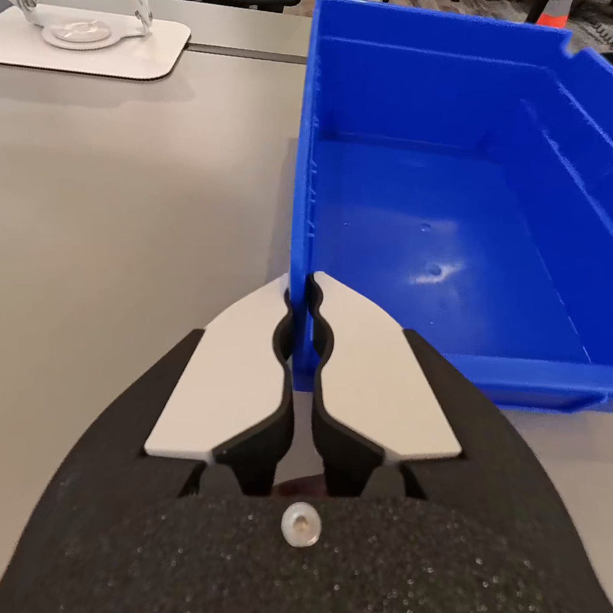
From the camera's viewpoint, the farther of the point at [604, 307] and the point at [359, 29] is the point at [359, 29].
The range from the camera to the point at [517, 189] is 29.3 centimetres.
A string stretched from the point at [517, 189] to the point at [92, 242] would measure 35.4 centimetres.
The segment joining the point at [424, 423] and the point at [359, 29] has a length of 32.4 centimetres.
Checking the point at [92, 242] against the point at [424, 423], the farther from the camera turns out to be the point at [92, 242].
The point at [72, 439] lies at roughly 15.9 centimetres from the camera.
Measured point to point, the point at [604, 307] and the point at [390, 389] are 21.2 centimetres apart.
